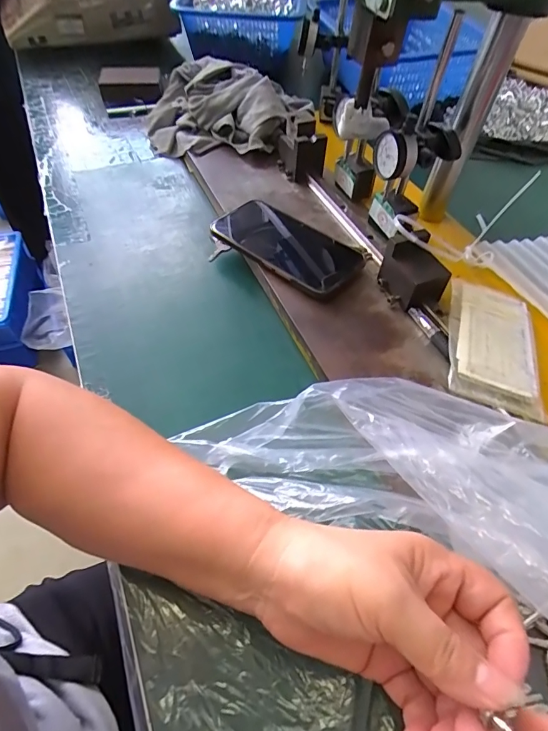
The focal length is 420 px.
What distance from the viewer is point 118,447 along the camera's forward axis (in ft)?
0.83

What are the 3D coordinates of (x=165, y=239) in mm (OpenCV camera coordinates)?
(-127, -147, 491)

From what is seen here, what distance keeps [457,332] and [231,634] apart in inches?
11.20

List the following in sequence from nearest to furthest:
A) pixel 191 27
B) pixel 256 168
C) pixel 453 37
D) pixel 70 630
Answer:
pixel 453 37, pixel 70 630, pixel 256 168, pixel 191 27

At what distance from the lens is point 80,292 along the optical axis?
16.95 inches

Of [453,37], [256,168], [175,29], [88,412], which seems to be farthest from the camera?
[175,29]

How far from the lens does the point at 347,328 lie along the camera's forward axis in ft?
1.28

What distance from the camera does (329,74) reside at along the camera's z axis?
593mm

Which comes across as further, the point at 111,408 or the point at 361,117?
the point at 361,117

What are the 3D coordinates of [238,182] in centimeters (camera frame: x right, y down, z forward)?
(-4.5, -22.7, 52.2)

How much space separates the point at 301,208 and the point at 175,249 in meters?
0.16

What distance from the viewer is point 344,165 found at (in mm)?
492

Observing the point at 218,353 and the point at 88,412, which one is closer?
the point at 88,412

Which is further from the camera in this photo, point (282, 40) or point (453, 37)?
point (282, 40)

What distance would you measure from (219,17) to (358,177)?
0.41 metres

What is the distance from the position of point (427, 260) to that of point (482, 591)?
27.9 cm

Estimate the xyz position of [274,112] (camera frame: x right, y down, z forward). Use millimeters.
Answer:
(0, -323, 537)

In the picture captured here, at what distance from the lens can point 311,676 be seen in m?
0.24

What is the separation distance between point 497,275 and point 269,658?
392mm

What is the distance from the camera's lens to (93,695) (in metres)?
0.36

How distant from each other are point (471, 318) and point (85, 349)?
35.0 centimetres

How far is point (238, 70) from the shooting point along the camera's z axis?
0.59 metres

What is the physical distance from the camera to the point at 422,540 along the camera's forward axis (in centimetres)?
21.8
